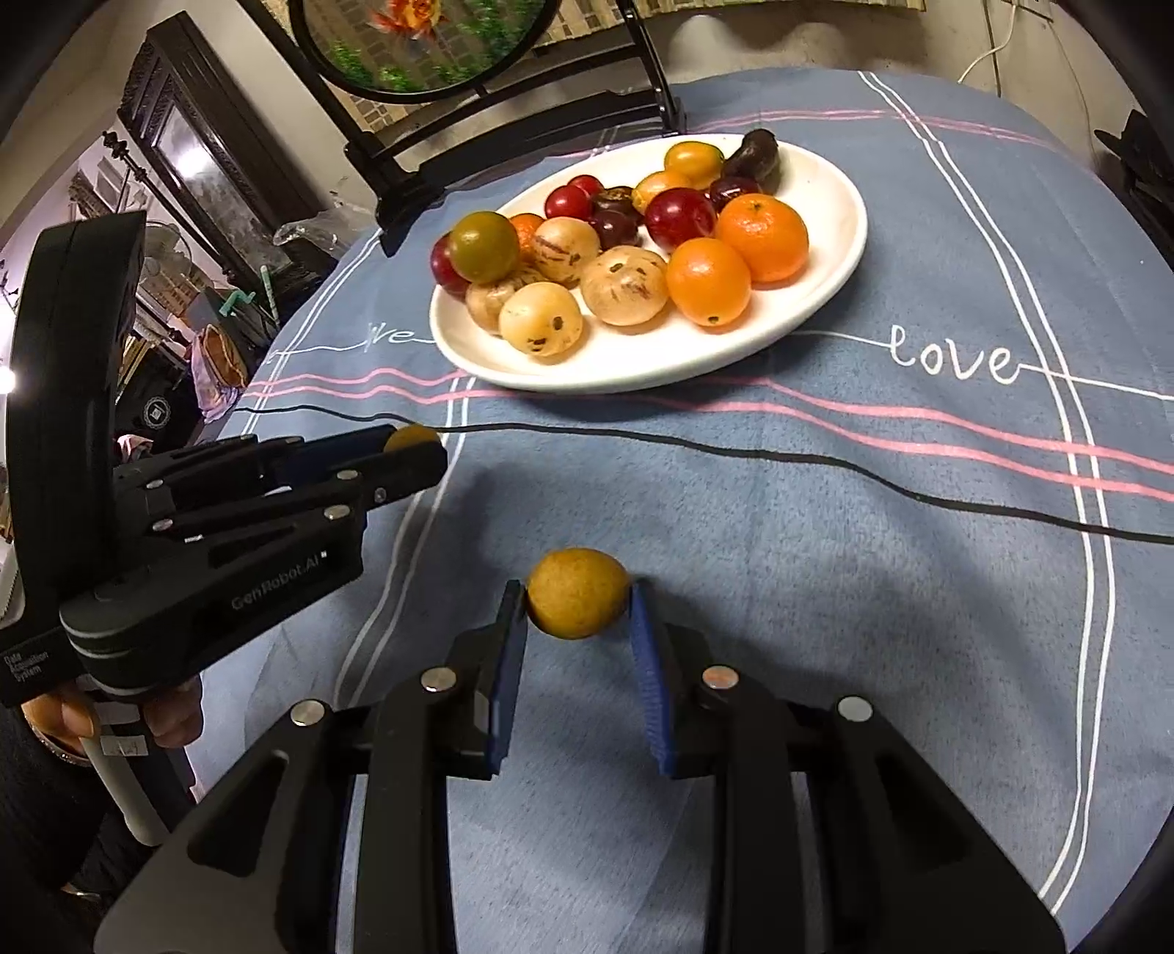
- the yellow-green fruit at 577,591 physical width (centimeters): 3
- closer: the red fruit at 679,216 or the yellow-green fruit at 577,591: yellow-green fruit
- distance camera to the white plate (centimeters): 21
